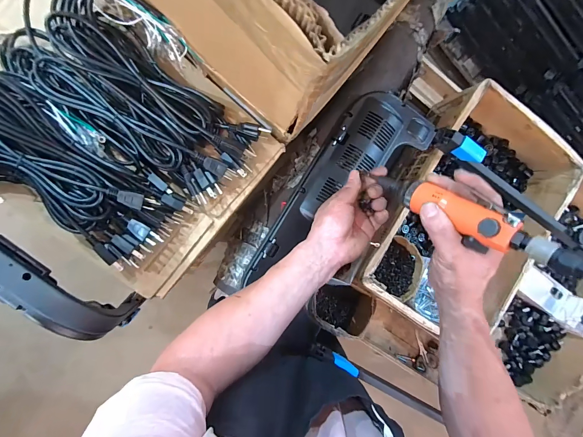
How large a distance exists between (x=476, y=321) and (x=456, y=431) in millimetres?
161

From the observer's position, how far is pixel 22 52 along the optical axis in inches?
17.27

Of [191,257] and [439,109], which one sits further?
[439,109]

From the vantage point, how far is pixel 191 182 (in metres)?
0.473

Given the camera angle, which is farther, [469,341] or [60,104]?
[60,104]

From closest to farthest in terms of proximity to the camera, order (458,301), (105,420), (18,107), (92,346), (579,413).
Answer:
(105,420) < (458,301) < (18,107) < (579,413) < (92,346)

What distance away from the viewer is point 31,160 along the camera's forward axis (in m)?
0.414

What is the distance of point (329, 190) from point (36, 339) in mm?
1548

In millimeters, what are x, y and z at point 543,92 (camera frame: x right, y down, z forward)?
(1062, -530, 1270)

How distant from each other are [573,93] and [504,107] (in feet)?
3.584

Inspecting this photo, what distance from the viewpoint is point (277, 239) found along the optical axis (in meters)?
0.522

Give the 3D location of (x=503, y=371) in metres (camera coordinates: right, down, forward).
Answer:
(0.257, 0.186, 0.365)

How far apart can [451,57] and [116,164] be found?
1589 mm

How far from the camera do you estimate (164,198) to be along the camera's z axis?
473 millimetres

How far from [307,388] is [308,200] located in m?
0.288

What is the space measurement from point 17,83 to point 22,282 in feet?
0.917

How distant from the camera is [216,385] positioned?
0.381 m

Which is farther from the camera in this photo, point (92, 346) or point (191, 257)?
point (92, 346)

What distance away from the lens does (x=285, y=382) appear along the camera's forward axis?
0.393 meters

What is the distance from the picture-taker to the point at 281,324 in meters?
0.413

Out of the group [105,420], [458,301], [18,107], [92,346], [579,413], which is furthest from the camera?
[92,346]

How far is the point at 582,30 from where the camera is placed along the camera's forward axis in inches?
42.73

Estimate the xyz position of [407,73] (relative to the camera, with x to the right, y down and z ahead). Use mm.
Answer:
(236, -296, 614)
